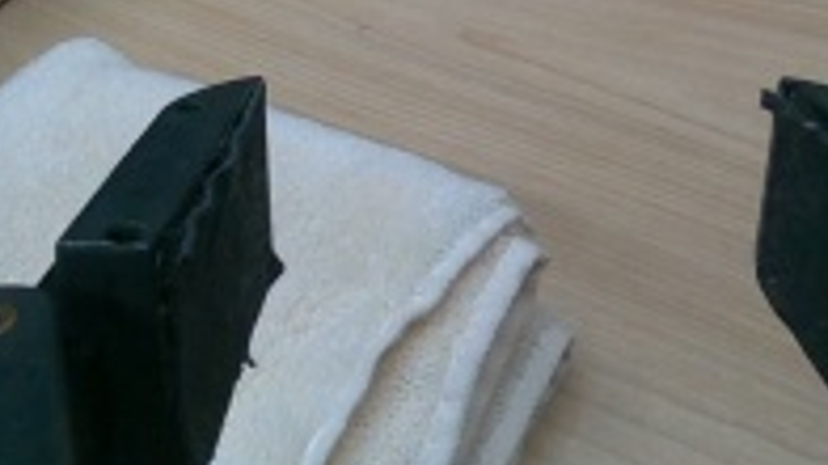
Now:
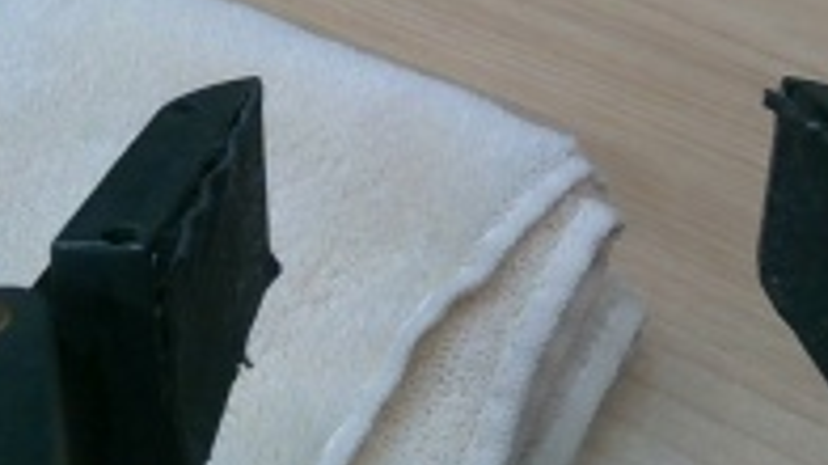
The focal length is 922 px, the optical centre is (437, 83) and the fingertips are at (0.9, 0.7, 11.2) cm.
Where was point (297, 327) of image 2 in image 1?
[282, 354]
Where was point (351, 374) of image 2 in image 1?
[328, 388]
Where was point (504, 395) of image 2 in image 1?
[453, 397]
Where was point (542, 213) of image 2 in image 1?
[479, 250]
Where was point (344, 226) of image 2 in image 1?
[318, 269]
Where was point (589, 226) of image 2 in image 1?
[517, 259]
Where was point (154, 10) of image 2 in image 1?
[152, 98]
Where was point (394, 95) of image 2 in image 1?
[357, 161]
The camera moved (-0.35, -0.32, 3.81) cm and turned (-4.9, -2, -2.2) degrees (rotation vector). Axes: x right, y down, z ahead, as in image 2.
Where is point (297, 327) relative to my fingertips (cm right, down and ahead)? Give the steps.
In image 1: (282, 354)
Lens distortion: small
Without the rotation = (282, 354) rotated by (4.9, 2, 2.2) degrees = (309, 264)
Disparity in y = 264 - 327 = -63 px
Pixels from centre = 264 - 83 = 181 px
Depth = (focal length × move down - pixels from centre × move ahead) / disparity = (922 × (-0.32) - 181 × 3.81) / (-63) = (-295.04 - 689.61) / (-63) = -984.65 / (-63) = 15.6 cm
Right of the camera = (x - centre x) × depth / focal length = (297 - 437) × 15.6 / 922 = -2.4 cm
Down from the camera = (y - centre y) × depth / focal length = (327 - 83) × 15.6 / 922 = 4.1 cm
From the fingertips = (right, down, depth) - fingertips = (-2.4, 4.1, 15.6) - (0.9, 0.7, 11.2) = (-3.3, 3.4, 4.4) cm
Would closing now pinch that exact spot? no
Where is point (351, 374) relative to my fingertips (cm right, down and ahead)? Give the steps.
In image 1: (328, 388)
Lens distortion: small
Without the rotation = (328, 388) rotated by (4.9, 2, 2.2) degrees = (353, 298)
Disparity in y = 298 - 374 = -76 px
Pixels from centre = 298 - 83 = 215 px
Depth = (focal length × move down - pixels from centre × move ahead) / disparity = (922 × (-0.32) - 215 × 3.81) / (-76) = (-295.04 - 819.15) / (-76) = -1114.19 / (-76) = 14.7 cm
Right of the camera = (x - centre x) × depth / focal length = (351 - 437) × 14.7 / 922 = -1.4 cm
Down from the camera = (y - centre y) × depth / focal length = (374 - 83) × 14.7 / 922 = 4.6 cm
From the fingertips = (right, down, depth) - fingertips = (-1.4, 4.6, 14.7) - (0.9, 0.7, 11.2) = (-2.3, 3.9, 3.5) cm
Would closing now pinch that exact spot? no
